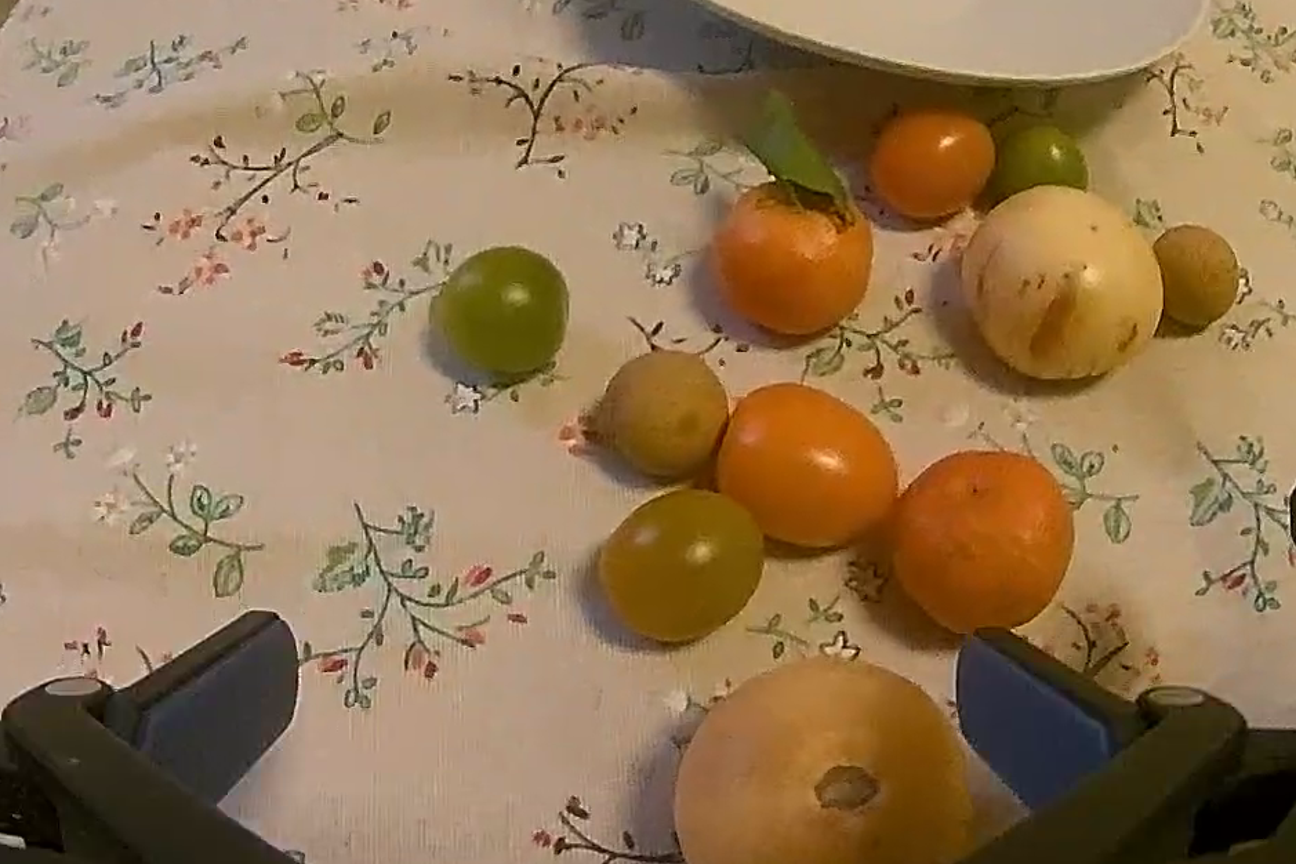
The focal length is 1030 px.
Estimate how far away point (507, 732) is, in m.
0.194
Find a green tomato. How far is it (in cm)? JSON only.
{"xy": [501, 311], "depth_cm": 23.0}
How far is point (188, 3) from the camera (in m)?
0.336
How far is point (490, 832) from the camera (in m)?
0.181
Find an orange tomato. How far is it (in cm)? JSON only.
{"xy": [808, 460], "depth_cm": 20.3}
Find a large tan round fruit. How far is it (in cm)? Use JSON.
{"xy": [823, 784], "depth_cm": 15.0}
